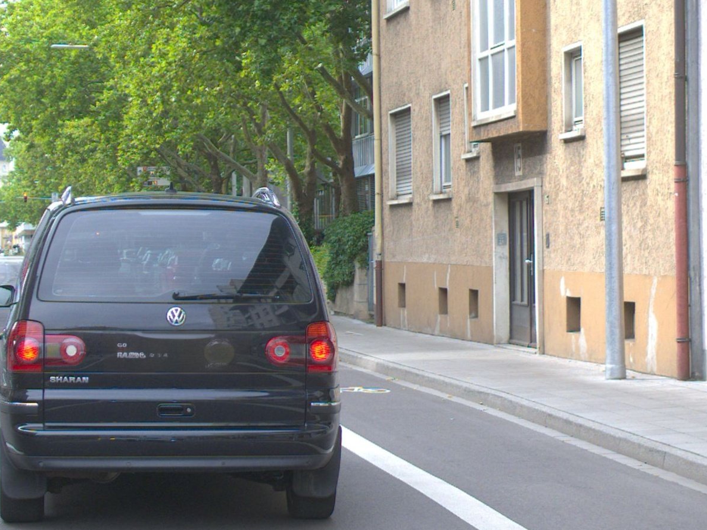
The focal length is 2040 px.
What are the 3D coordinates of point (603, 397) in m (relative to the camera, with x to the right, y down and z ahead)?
(2.14, 1.13, 17.54)

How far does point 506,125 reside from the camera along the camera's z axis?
25036 millimetres

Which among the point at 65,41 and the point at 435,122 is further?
the point at 65,41

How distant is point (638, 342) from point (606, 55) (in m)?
4.00

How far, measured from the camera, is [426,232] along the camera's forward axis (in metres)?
31.5

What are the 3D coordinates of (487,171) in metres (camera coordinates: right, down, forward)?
(1.80, -1.24, 27.41)

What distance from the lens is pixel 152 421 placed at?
31.3 feet

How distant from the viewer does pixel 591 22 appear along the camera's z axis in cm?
2238

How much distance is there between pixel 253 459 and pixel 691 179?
1021 centimetres

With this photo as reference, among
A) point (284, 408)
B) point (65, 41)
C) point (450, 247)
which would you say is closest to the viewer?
point (284, 408)

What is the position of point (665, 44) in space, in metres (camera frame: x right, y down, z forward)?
(3.02, -2.12, 19.79)

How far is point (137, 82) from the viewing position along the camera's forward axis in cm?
7140

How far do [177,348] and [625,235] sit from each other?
12.4m

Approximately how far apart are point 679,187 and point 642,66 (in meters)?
1.90

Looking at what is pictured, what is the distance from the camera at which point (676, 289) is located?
19578mm

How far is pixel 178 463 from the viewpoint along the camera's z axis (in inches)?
370

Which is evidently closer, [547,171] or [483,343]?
[547,171]

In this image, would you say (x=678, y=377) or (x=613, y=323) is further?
(x=613, y=323)

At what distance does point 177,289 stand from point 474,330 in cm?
1899

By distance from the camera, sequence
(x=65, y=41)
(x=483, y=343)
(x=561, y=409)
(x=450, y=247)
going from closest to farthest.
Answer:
(x=561, y=409)
(x=483, y=343)
(x=450, y=247)
(x=65, y=41)

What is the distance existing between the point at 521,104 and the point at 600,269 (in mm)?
2969

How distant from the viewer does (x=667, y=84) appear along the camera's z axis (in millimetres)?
19831

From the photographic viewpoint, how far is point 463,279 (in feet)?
95.3
